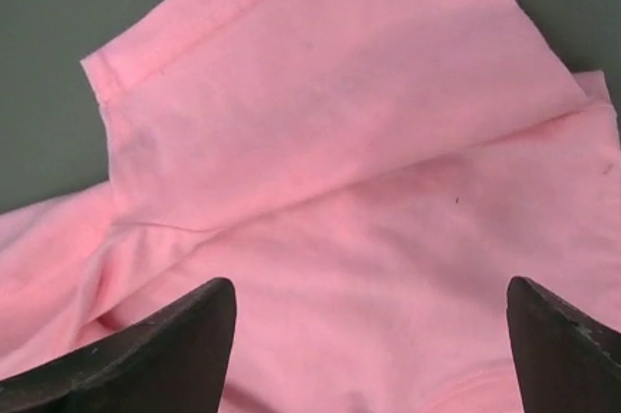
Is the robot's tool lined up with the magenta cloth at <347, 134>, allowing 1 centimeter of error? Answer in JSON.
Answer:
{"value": false}
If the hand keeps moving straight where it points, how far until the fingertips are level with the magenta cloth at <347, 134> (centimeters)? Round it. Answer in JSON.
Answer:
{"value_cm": 9}
